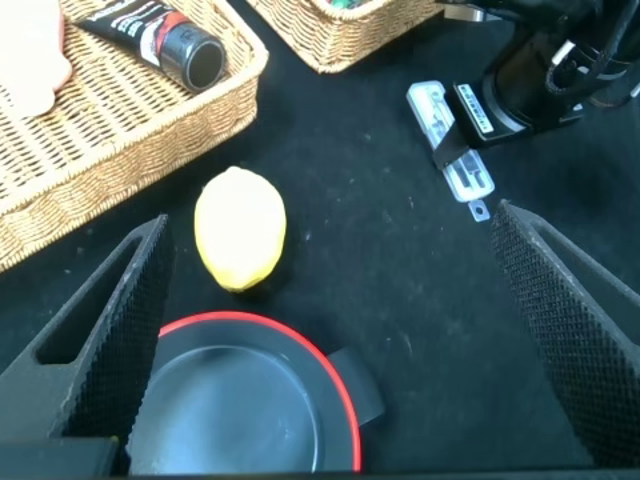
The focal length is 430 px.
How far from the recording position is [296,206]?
35.6 centimetres

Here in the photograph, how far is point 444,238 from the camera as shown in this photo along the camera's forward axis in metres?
0.38

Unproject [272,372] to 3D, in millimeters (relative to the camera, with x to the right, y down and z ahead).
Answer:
(-33, 93, 300)

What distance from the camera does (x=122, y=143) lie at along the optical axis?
10.59 inches

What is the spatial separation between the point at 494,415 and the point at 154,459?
0.24 m

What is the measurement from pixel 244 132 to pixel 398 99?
6.20 inches

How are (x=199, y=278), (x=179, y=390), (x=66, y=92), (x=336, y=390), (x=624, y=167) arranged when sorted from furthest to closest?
(x=624, y=167) → (x=66, y=92) → (x=199, y=278) → (x=179, y=390) → (x=336, y=390)

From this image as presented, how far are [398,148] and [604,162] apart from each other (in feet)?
0.74

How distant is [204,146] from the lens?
34.6 cm

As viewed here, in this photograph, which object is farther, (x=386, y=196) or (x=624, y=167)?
(x=624, y=167)

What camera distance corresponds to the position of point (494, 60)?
12.69 inches

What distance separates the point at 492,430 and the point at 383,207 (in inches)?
7.46

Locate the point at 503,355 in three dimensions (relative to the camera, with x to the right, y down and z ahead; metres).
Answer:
(0.144, 0.091, 0.345)

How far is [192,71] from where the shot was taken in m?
0.33

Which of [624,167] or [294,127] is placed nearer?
[294,127]

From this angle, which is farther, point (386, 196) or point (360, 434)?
point (386, 196)

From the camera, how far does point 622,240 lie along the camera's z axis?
1.376 ft

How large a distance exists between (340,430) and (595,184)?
0.36 meters

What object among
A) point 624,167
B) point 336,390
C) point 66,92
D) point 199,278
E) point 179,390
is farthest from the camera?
point 624,167

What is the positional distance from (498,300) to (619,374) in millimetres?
300

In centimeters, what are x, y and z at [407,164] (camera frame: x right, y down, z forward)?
(7.9, -6.9, 39.7)

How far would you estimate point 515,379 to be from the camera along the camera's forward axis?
1.114 feet

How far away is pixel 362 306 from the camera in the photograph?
13.18 inches
